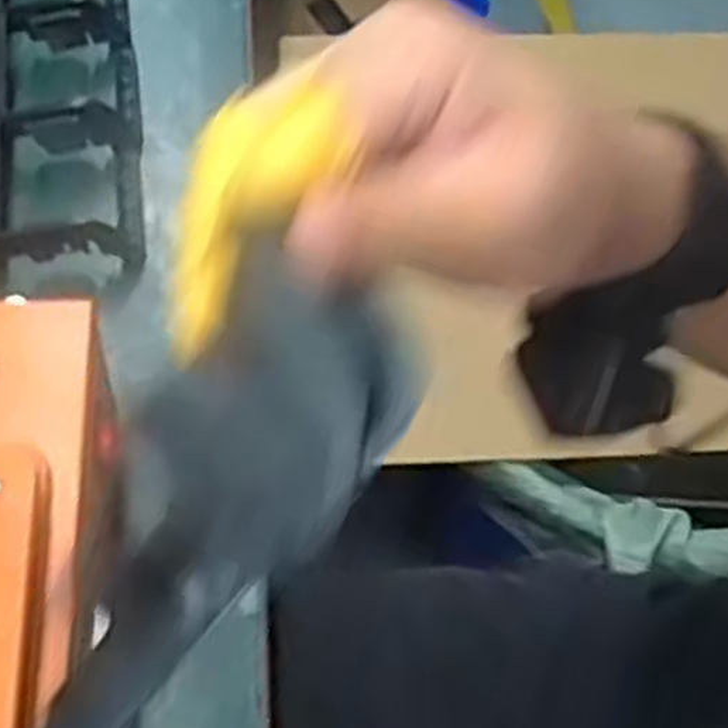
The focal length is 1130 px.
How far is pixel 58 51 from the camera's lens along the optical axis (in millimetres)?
674

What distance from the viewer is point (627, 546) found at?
33.03 inches

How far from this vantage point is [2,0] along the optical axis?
2.082 ft

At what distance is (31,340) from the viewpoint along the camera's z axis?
1.464 feet

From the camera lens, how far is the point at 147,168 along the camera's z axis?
641 millimetres

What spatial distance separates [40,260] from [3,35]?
5.57 inches

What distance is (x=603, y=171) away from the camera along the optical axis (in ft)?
0.947

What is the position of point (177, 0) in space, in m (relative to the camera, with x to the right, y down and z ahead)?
(-0.127, -0.248, 0.745)

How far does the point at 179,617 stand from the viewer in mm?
495

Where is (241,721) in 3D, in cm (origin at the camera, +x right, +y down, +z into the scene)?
(-5.2, 14.9, 49.4)

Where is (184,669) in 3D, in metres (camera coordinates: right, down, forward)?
(-0.076, 0.127, 0.492)

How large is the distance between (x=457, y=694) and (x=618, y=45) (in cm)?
71.6

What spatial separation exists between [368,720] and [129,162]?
1.043 feet

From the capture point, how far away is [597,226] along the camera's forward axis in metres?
0.291

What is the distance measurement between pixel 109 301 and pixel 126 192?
0.207ft

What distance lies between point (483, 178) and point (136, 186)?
0.393m

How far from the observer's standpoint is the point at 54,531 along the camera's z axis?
1.297ft
